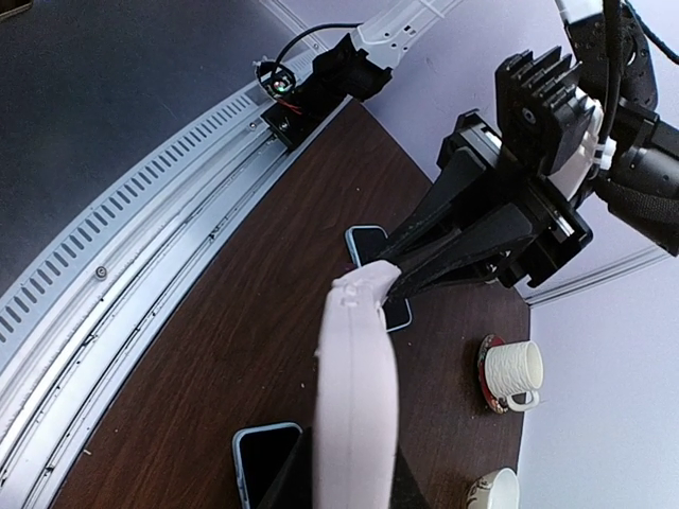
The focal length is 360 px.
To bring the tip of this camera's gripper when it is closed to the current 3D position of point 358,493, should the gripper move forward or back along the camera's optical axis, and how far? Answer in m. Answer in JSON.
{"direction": "back", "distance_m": 0.052}

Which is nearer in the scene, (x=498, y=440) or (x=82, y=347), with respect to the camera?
(x=82, y=347)

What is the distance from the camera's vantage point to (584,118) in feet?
0.337

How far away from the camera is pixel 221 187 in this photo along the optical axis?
1.273 ft

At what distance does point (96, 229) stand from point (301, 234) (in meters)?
0.243

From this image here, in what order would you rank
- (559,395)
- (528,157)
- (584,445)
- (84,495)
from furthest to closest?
1. (559,395)
2. (584,445)
3. (84,495)
4. (528,157)

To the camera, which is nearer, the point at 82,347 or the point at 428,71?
the point at 82,347

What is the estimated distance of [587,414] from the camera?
0.592 meters

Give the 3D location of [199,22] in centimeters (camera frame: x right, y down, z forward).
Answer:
(-22.3, -35.2, 44.5)

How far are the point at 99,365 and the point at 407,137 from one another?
2.260ft

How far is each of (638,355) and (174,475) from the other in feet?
2.803

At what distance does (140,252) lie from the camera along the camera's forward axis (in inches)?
11.87

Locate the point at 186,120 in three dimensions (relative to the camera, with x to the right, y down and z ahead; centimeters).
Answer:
(-18.9, -15.7, 38.2)

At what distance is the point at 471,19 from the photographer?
52.5 cm

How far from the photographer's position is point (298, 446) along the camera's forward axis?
0.256ft

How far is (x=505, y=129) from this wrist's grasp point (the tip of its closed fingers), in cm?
14.5

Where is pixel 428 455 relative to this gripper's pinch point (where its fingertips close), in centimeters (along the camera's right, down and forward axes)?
(11.7, 23.7, 35.9)

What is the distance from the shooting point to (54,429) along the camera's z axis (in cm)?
19.6

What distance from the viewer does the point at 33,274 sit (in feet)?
0.738

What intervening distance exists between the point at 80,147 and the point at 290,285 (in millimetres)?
277

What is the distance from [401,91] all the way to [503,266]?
23.02 inches

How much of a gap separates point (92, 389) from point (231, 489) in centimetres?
15.4

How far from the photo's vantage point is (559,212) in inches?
6.33

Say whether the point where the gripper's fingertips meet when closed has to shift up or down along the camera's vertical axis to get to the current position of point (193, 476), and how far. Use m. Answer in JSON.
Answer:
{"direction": "down", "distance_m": 0.145}

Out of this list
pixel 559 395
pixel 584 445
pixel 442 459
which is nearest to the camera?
pixel 442 459

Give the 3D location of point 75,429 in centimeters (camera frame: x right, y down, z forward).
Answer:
(-21.6, 14.3, 20.8)
